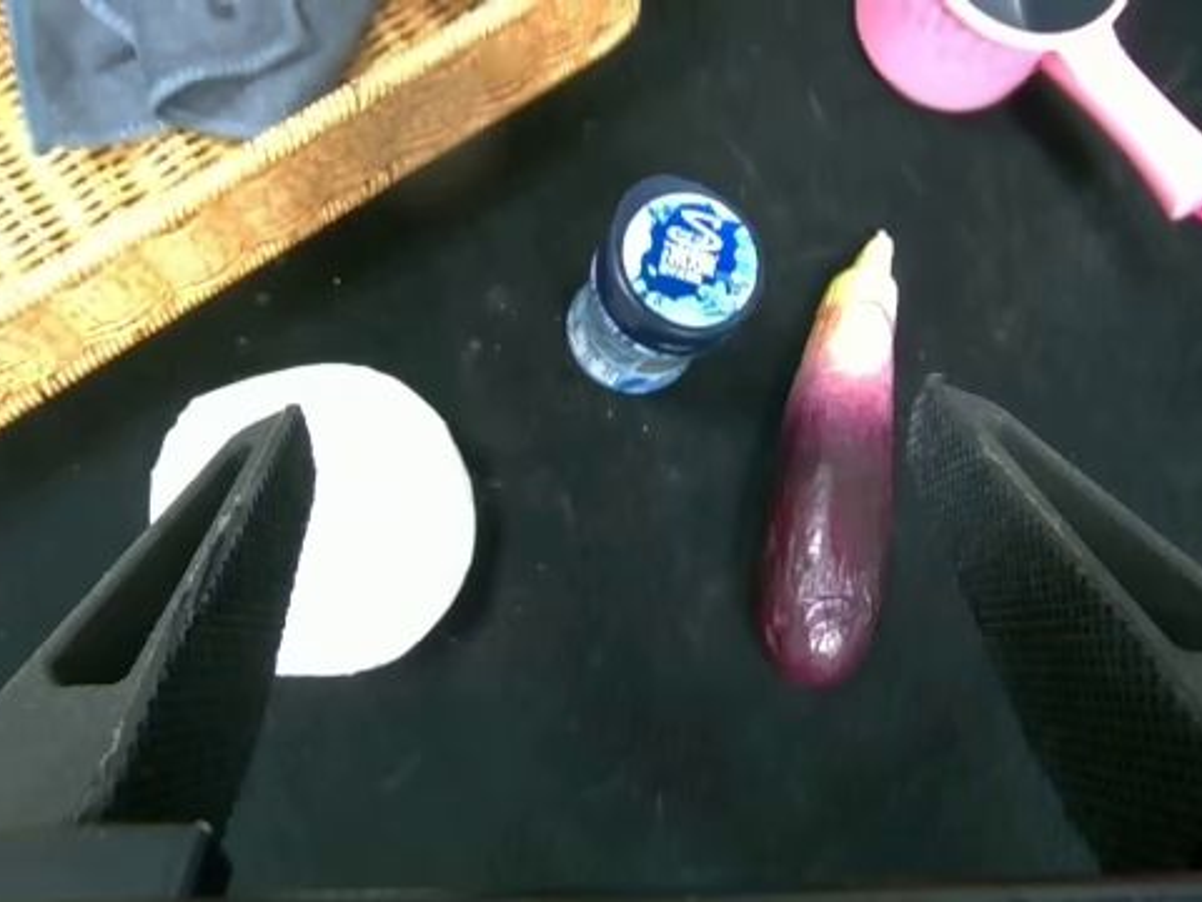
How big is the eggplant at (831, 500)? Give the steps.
Actual size ≈ 16.1 cm
Edges: (809, 685), (861, 252)
Size in the image = √((861 - 809)² + (685 - 252)²) = 436 px
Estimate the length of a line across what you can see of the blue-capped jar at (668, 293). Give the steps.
Actual size ≈ 4.5 cm
Edges: (594, 258), (736, 325)
Size in the image = √((736 - 594)² + (325 - 258)²) = 157 px
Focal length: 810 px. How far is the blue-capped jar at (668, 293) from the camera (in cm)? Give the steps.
Depth = focal length × actual size / size in the image = 810 × 4.5 / 157 = 23.2 cm
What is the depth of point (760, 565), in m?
0.282
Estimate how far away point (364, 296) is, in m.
0.296
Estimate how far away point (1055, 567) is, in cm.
8.7
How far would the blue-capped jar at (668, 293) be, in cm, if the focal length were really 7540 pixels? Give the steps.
Depth = focal length × actual size / size in the image = 7540 × 4.5 / 157 = 216.1 cm
